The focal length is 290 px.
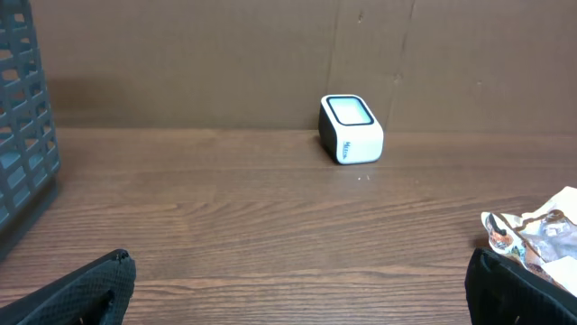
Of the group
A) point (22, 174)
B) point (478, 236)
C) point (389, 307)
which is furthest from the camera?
point (478, 236)

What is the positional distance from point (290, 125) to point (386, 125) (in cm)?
21.4

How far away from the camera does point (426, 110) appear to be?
2.111 ft

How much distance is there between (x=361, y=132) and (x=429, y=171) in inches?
5.51

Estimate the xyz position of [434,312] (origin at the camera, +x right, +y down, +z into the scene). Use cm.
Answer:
(13.6, 14.1, 27.3)

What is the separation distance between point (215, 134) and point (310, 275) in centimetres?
37.2

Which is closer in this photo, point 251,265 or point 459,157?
point 251,265

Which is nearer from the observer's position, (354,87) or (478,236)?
(478,236)

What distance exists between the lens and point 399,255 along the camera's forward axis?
0.33 metres

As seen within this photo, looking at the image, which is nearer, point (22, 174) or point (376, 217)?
point (22, 174)

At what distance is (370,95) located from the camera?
24.18 inches

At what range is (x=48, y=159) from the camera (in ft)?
1.15

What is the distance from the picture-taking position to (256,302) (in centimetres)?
27.2

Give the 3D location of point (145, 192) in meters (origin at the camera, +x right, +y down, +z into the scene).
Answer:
(-0.200, 0.041, 0.405)

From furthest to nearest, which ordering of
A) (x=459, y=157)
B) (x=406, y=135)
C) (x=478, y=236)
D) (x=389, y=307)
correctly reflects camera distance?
(x=406, y=135), (x=459, y=157), (x=478, y=236), (x=389, y=307)

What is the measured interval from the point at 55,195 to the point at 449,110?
28.89 inches

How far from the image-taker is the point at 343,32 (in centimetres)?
55.1

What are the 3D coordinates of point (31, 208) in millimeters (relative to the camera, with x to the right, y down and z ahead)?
(-290, 50, 325)

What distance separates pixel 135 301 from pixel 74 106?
0.48 meters

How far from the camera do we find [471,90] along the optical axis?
24.86 inches

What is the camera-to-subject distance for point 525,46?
1.955 feet

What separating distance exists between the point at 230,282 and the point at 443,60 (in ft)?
1.91

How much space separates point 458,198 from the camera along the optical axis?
0.44 metres
